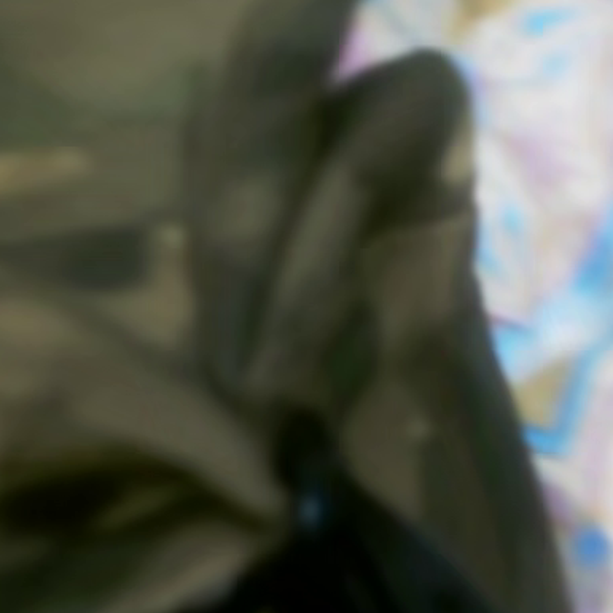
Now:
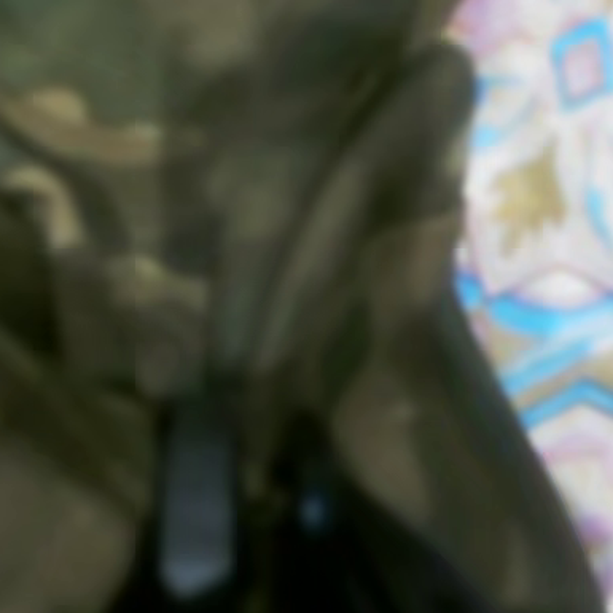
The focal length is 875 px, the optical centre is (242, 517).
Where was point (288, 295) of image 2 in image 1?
moved
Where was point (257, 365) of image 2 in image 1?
moved
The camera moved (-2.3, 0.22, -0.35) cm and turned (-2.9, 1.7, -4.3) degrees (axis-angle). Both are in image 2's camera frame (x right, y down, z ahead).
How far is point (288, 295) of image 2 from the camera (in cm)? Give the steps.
In image 1: it moved, so can't triangulate
Depth: about 11.2 cm
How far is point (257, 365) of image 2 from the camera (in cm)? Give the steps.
In image 1: it moved, so can't triangulate
Depth: about 11.2 cm
